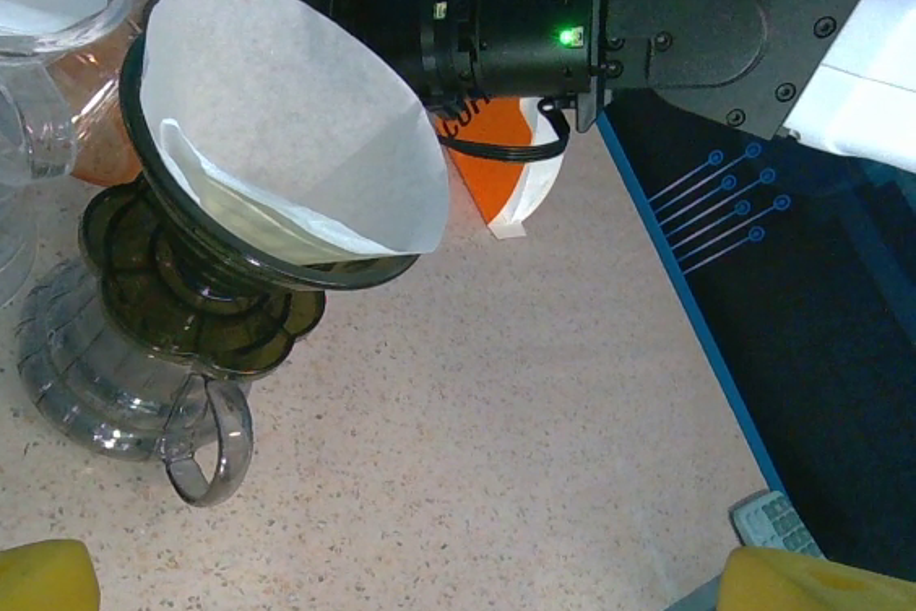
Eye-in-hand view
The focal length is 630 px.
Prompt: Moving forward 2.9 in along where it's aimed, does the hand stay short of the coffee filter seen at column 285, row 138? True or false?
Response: True

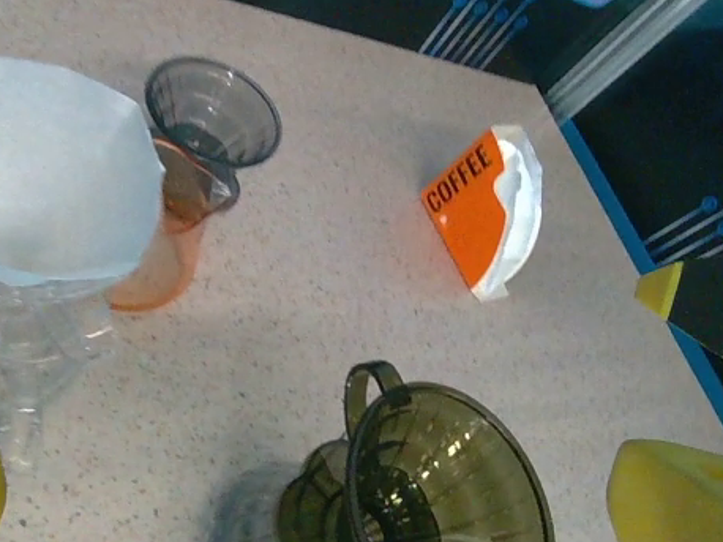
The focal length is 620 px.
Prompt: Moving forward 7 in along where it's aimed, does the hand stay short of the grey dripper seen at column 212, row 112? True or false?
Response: True

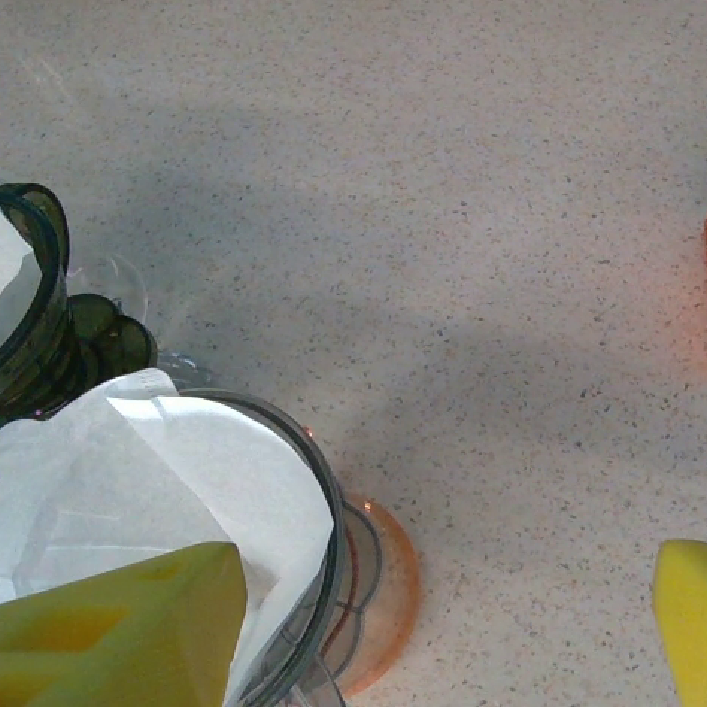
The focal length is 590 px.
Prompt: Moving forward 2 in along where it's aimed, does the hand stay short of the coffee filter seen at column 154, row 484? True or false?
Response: True

